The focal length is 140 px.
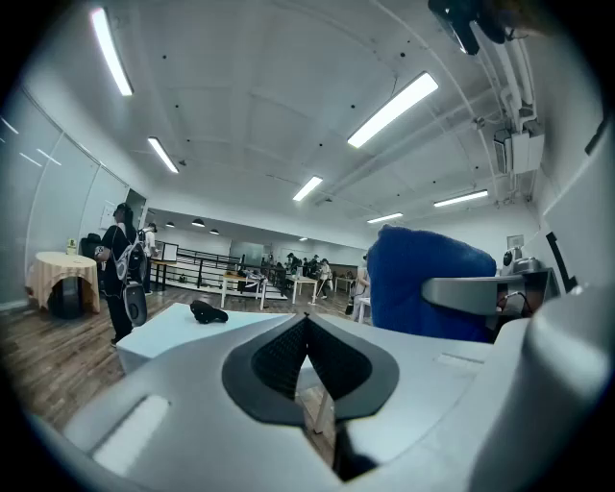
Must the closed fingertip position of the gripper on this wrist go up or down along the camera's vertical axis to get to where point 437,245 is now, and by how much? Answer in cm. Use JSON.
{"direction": "up", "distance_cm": 5.0}

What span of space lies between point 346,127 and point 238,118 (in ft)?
6.505

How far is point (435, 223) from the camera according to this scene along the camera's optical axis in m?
3.613

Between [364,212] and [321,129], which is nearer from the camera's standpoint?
[321,129]

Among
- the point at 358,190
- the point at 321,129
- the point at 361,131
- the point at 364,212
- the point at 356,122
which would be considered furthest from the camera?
the point at 364,212

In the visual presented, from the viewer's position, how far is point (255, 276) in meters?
3.101

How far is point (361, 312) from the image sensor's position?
2.303m

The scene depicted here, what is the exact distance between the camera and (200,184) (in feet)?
11.583

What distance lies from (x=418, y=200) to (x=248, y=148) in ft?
15.043

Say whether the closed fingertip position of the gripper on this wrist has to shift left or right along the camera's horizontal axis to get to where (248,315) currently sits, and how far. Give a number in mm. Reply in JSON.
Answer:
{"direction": "left", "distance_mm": 508}

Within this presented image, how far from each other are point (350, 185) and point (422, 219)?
2805 mm

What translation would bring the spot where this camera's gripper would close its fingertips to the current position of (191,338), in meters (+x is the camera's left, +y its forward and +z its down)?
(0.637, 0.472, 0.477)

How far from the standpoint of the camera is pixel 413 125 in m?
1.615

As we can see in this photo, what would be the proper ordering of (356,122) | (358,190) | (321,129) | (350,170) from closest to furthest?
(356,122) < (321,129) < (350,170) < (358,190)

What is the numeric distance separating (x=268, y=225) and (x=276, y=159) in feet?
6.280

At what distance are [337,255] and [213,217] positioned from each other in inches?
190.69

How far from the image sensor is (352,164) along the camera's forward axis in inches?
115.11

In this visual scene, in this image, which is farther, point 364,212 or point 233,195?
point 364,212

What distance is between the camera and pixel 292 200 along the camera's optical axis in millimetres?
4730

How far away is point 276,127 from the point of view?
90.44 inches

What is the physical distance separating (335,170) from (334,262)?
393.7cm

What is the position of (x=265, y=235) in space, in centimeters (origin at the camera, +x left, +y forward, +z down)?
(163.8, 568.4, -25.3)

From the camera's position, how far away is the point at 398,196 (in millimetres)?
3524

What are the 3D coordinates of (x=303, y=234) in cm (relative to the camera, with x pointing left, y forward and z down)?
(11.2, 478.3, -24.2)

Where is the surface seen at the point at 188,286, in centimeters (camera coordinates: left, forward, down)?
(332.3, 334.2, 126.5)

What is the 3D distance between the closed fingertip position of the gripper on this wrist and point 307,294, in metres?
5.668
